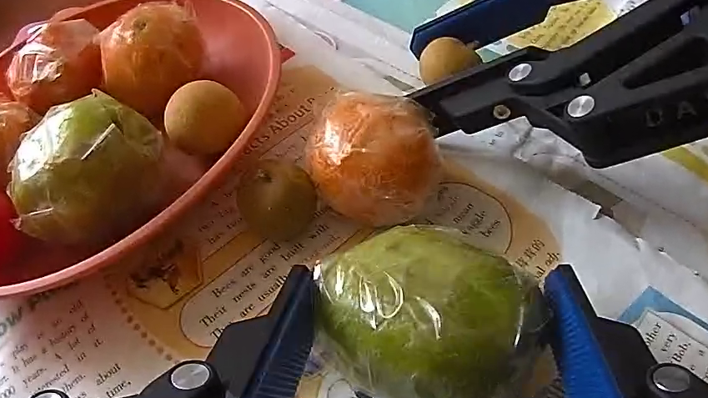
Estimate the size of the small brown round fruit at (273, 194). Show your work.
Real size ≈ 2.3 cm
Edges: (255, 166), (299, 234)
Size in the image = √((299 − 255)² + (234 − 166)²) = 81 px
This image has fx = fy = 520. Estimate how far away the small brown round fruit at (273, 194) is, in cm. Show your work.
Distance from the camera = focal length × real size ÷ size in the image = 520 × 2.3 ÷ 81 = 14.8 cm
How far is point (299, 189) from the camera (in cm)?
14.0
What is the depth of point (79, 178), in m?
0.117
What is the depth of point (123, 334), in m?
0.122
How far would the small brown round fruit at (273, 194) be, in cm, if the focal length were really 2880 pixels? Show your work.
Distance from the camera = focal length × real size ÷ size in the image = 2880 × 2.3 ÷ 81 = 81.8 cm
